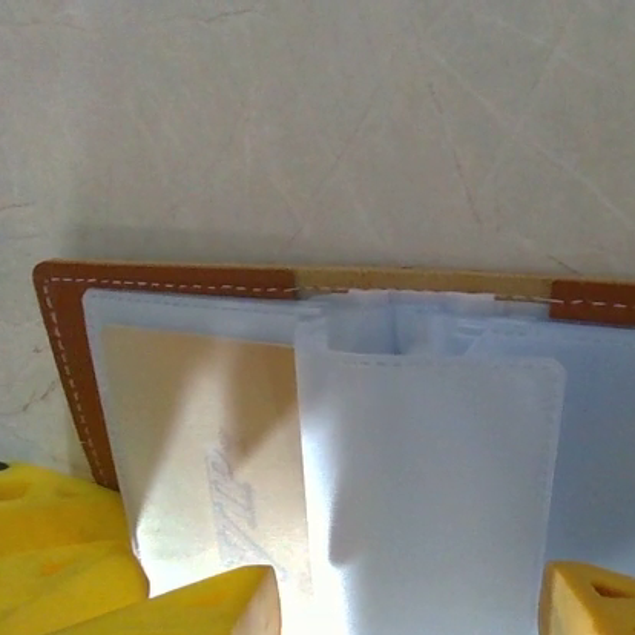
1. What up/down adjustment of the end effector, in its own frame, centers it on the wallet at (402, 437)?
up by 2.5 cm
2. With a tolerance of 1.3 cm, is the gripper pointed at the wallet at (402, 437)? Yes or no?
no
